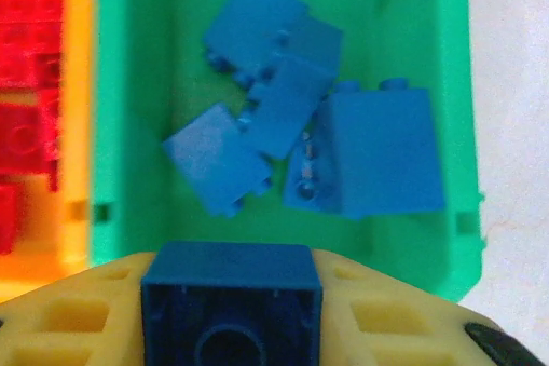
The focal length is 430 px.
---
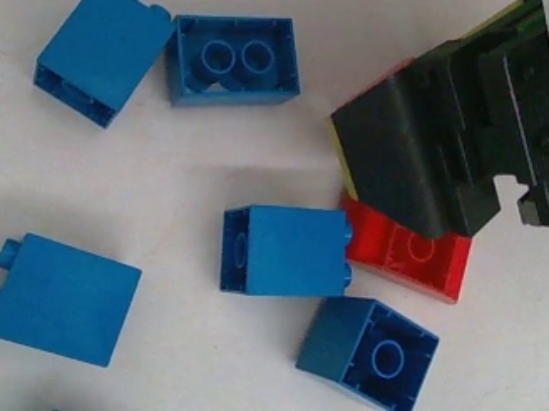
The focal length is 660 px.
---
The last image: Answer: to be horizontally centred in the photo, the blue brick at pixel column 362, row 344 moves left.
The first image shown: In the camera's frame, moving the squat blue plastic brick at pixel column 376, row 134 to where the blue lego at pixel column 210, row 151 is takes 5 cm to the left, 1 cm down and 5 cm forward.
